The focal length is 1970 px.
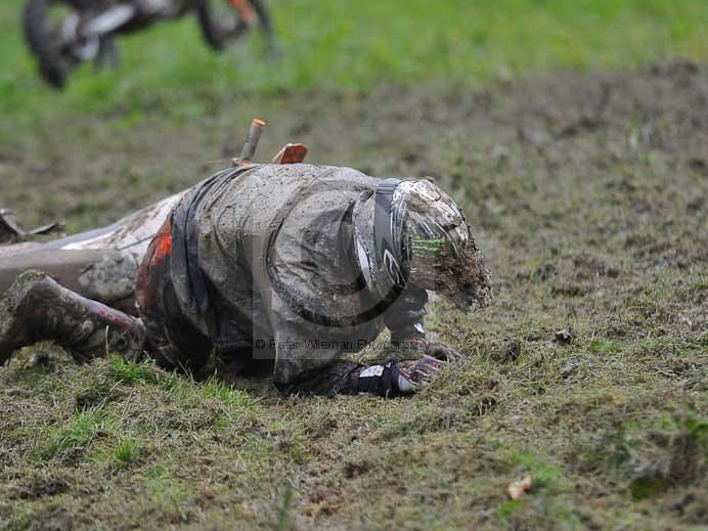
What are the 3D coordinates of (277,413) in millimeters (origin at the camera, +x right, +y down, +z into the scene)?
(-299, 582, 7728)

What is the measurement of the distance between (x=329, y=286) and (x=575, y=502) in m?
2.00

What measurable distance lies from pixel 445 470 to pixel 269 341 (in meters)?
2.12

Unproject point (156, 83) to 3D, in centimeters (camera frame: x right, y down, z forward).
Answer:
(-227, -209, 2258)

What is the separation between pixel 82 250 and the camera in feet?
32.7

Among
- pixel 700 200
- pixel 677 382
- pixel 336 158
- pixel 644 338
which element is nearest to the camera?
pixel 677 382

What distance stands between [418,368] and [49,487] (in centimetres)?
157

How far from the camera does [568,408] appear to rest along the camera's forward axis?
666 centimetres

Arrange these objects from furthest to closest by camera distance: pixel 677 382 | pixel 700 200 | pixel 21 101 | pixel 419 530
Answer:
1. pixel 21 101
2. pixel 700 200
3. pixel 677 382
4. pixel 419 530

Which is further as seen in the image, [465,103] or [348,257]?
[465,103]

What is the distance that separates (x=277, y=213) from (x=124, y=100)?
14.7m

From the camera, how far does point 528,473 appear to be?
236 inches

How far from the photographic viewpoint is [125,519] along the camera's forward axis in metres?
6.37

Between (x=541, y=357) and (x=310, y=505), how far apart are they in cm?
168

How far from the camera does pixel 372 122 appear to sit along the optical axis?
18.3 m

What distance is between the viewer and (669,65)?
19.2 metres

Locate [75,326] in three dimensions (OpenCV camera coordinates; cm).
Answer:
(-127, 28, 896)

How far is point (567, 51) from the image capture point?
2192 cm

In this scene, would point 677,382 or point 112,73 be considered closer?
point 677,382

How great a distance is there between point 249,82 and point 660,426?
1596 centimetres

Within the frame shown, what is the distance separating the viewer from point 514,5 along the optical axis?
27.0 meters

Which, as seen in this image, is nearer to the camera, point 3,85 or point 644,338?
point 644,338

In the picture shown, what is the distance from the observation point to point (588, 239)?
11.4m
